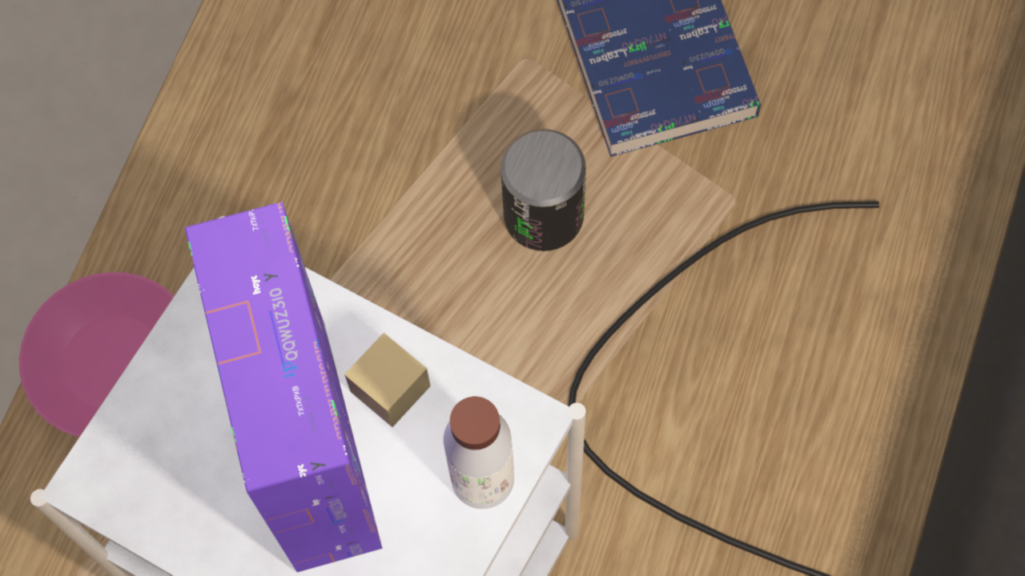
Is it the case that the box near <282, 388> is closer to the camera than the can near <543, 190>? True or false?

True.

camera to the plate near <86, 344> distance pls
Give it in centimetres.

161 cm.

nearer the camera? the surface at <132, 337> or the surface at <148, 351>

The surface at <148, 351>.

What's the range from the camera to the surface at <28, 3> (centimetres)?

266 cm.

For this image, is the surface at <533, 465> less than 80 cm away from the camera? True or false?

False.

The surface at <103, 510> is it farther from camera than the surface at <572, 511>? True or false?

False.

